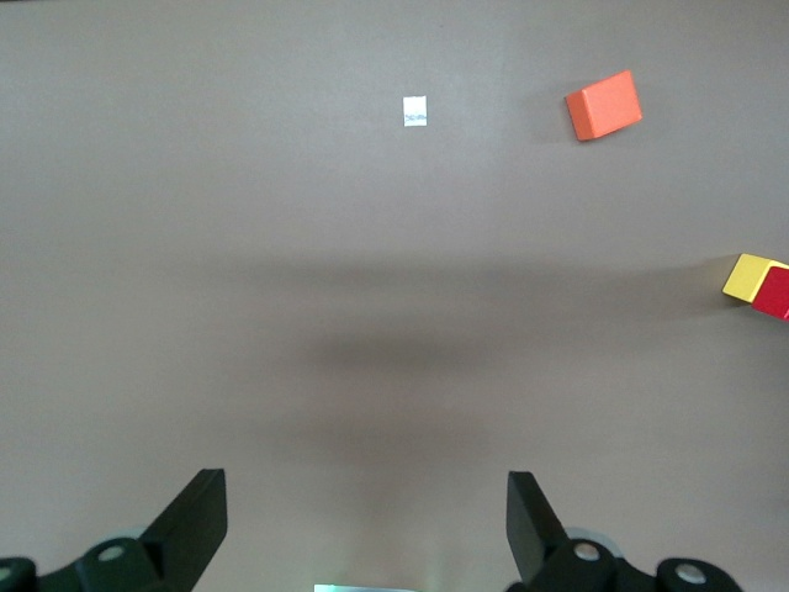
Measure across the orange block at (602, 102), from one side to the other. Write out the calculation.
Real span ≈ 5.2 cm
Edge pixels: (594, 82), (614, 131)
Span in the image = √((614 - 594)² + (131 - 82)²) = 53 px
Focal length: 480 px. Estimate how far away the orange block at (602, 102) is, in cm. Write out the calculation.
Distance from the camera = focal length × real span / span in the image = 480 × 5.2 / 53 = 47.1 cm
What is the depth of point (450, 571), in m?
0.68
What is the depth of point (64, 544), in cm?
66.5
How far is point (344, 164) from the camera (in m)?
0.52
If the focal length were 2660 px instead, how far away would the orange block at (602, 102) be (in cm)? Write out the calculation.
Distance from the camera = focal length × real span / span in the image = 2660 × 5.2 / 53 = 261.0 cm
